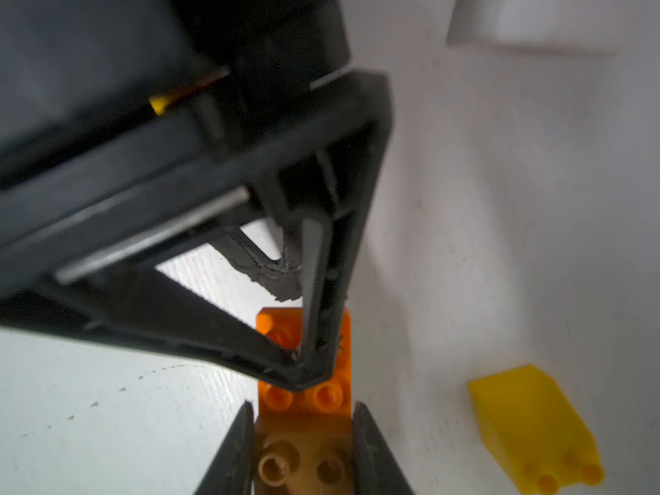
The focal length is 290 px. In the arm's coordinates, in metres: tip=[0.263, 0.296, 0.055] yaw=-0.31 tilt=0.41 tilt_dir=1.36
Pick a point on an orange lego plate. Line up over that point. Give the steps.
Orange lego plate: at (325, 398)
Going straight down, the gripper lands at: (301, 421)
Gap right in the image ≈ 0.008 m
Gap up in the image ≈ 0.008 m
Image right, in the arm's axes = (cos(yaw), sin(yaw)) = (cos(-0.31), sin(-0.31)) = (0.952, -0.305)
Image up, in the arm's axes = (-sin(yaw), cos(yaw)) = (0.305, 0.952)
Move = gap right · image right + gap up · image up = 0.008 · (0.952, -0.305) + 0.008 · (0.305, 0.952) = (0.010, 0.005) m
Target = tip + move = (0.263, 0.296) + (0.010, 0.005) = (0.273, 0.301) m
Distance to move = √(0.010² + 0.005²) = 0.011 m
Lined up to begin with (within 0.02 m)? 0.011 < 0.02, so yes
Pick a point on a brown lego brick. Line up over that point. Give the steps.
Brown lego brick: at (300, 464)
Going straight down, the gripper lands at: (301, 421)
Gap right in the image ≈ 0.000 m
Gap up in the image ≈ -0.006 m
Image right, in the arm's axes = (cos(yaw), sin(yaw)) = (cos(-0.31), sin(-0.31)) = (0.952, -0.305)
Image up, in the arm's axes = (-sin(yaw), cos(yaw)) = (0.305, 0.952)
Move = gap right · image right + gap up · image up = 0.000 · (0.952, -0.305) + (-0.006) · (0.305, 0.952) = (-0.002, -0.006) m
Target = tip + move = (0.263, 0.296) + (-0.002, -0.006) = (0.261, 0.290) m
Distance to move = √((-0.002)² + (-0.006)²) = 0.006 m
Lined up to begin with (within 0.02 m)? 0.006 < 0.02, so yes
